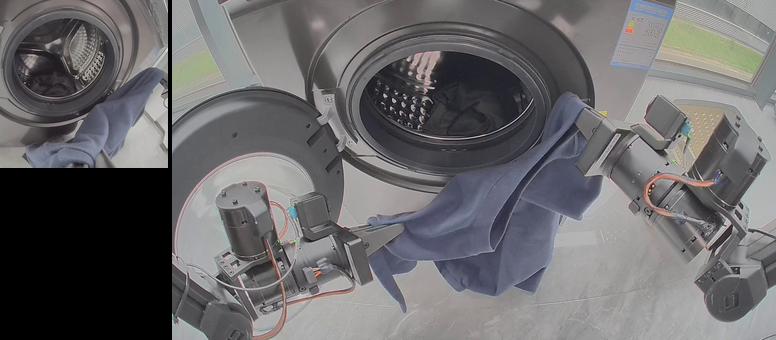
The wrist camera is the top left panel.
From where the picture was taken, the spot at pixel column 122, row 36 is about 231 millimeters away.
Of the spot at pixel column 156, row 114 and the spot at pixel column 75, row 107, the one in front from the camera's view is the spot at pixel column 75, row 107.
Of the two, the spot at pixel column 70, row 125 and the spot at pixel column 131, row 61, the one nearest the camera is the spot at pixel column 131, row 61.
